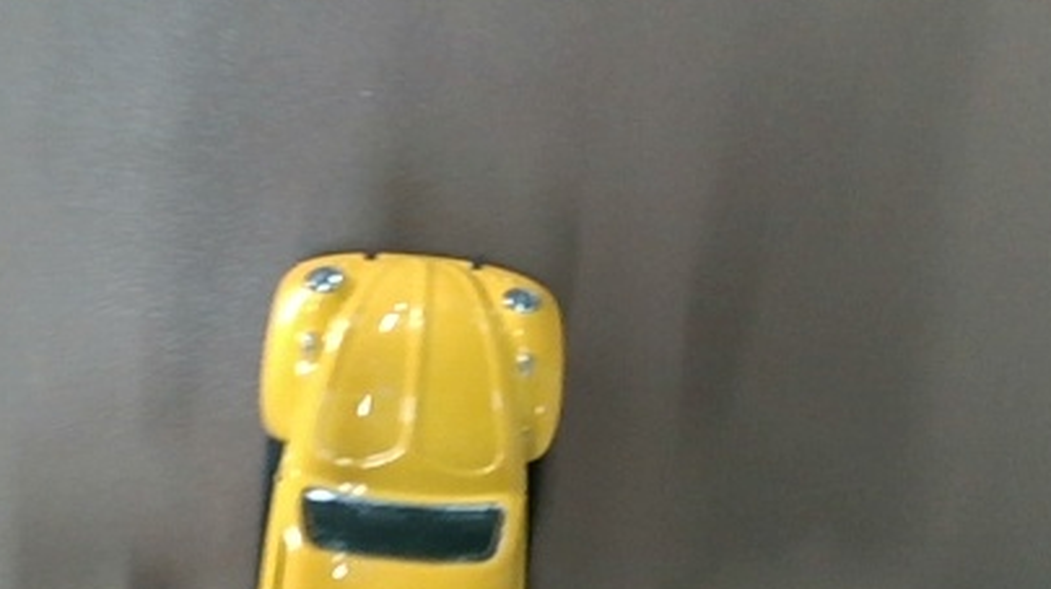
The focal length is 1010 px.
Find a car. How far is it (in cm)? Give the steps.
Pixel: (395, 548)
Endpoints: (257, 558), (524, 576)
Apparent size = √((524 - 257)² + (576 - 558)²) = 268 px
Physical size ≈ 4.0 cm
Distance = focal length × physical size / apparent size = 1010 × 4.0 / 268 = 15.1 cm
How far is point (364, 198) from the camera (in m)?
0.172
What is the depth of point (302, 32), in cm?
16.9
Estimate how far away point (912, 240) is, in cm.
17.5
